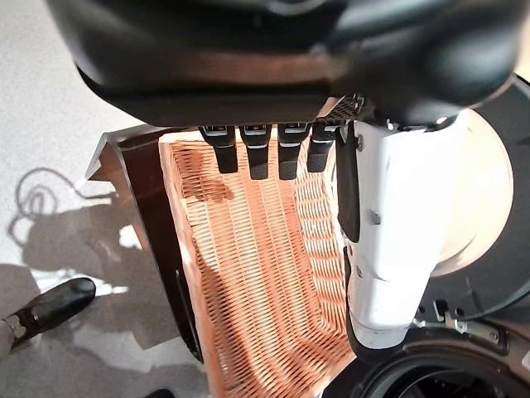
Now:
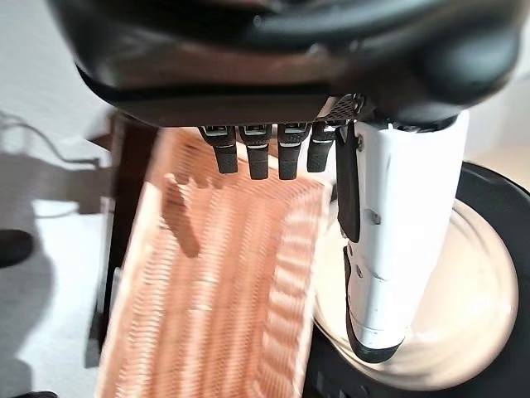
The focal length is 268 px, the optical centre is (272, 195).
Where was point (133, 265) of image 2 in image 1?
[186, 262]
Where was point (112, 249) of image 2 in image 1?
[160, 260]
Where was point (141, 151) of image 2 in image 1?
[147, 170]
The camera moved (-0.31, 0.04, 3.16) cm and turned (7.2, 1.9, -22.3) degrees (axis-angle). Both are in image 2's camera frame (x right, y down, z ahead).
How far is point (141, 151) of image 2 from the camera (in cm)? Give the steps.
Same point in image 1: (147, 170)
Lens distortion: small
With the camera's turn undone = (147, 170) rotated by (-7.2, -1.9, 22.3) degrees = (151, 156)
Disparity in x = 151 - 141 = 10 px
Pixels from centre = 151 - 272 = -121 px
Depth = (focal length * move right - pixels from centre * move ahead) / disparity = (268 * (-0.31) - (-121) * 3.16) / 10 = (-83.08 - (-382.36)) / 10 = 299.28 / 10 = 29.9 cm
